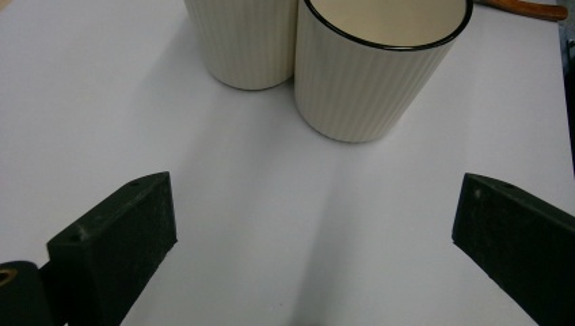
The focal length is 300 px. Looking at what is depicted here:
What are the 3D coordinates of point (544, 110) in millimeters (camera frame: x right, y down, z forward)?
(212, -43, 241)

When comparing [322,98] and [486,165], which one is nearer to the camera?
[322,98]

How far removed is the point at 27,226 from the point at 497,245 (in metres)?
0.252

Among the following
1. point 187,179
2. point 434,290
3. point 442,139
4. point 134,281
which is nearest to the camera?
point 134,281

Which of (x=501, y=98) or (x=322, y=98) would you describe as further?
(x=501, y=98)

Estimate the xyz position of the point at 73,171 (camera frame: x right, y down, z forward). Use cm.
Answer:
(-15.1, 0.6, 20.7)

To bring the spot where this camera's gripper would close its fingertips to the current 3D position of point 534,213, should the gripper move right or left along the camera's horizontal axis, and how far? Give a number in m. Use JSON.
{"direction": "right", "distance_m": 0.043}

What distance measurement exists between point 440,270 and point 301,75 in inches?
6.01

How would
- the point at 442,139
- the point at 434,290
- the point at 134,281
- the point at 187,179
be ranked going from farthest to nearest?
the point at 442,139, the point at 187,179, the point at 434,290, the point at 134,281

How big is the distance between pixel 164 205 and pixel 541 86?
31.5cm

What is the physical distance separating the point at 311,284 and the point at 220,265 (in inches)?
2.27

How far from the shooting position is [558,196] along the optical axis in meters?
0.209

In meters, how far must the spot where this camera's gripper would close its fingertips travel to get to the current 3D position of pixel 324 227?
0.090

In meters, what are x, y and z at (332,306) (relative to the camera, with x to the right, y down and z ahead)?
(0.027, 0.086, 0.176)

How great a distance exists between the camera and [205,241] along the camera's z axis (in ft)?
0.622

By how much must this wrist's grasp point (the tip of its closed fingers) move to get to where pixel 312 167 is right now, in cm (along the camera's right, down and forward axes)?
(0.8, -0.4, 9.9)

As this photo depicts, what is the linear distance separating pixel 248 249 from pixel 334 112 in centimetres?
10.3

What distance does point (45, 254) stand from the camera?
0.184 meters

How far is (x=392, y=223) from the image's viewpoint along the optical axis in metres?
0.198

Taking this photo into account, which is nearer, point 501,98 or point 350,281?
point 350,281

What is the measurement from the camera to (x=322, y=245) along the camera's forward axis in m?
0.190

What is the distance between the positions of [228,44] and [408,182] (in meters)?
0.156

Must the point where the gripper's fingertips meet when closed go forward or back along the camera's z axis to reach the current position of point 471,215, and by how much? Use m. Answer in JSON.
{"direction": "back", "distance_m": 0.035}

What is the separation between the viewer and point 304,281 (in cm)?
18.1

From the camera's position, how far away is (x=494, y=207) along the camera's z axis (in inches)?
2.82

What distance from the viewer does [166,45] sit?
0.846ft

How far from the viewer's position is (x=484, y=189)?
0.243 feet
